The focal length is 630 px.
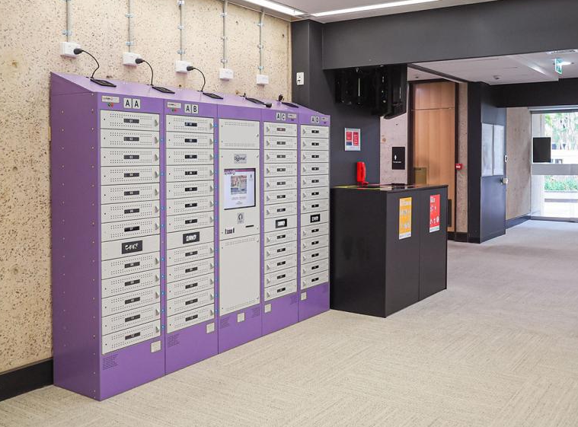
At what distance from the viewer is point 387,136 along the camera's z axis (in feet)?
33.9

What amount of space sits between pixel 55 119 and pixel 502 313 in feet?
13.3

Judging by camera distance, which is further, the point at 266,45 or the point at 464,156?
the point at 464,156

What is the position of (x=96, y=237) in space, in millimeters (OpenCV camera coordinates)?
(-1089, 138, 3531)

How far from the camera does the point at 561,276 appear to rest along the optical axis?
23.7 feet

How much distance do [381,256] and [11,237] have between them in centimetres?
303

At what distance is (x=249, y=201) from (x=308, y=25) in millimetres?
2013

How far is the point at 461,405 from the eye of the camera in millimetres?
3539

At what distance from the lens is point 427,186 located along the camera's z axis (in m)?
6.26

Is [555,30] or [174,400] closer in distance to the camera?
[174,400]

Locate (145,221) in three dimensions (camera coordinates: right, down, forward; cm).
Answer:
(-87, 5, 379)

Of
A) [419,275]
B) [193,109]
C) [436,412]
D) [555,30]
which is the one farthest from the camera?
[419,275]

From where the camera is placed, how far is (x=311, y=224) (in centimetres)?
538

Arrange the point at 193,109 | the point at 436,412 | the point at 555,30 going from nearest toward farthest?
the point at 436,412
the point at 193,109
the point at 555,30

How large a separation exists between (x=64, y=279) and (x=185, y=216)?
2.76 ft

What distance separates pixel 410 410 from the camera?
3.47 m

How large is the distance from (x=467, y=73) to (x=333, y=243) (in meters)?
4.31

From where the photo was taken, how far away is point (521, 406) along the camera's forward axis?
3.53 metres

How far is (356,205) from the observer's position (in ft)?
18.3

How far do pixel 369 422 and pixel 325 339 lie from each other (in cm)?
151

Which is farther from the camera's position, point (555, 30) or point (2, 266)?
point (555, 30)

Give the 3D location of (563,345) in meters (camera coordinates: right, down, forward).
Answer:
(2.05, 0.98, 4.67)

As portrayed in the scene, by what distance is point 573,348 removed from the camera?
458 cm
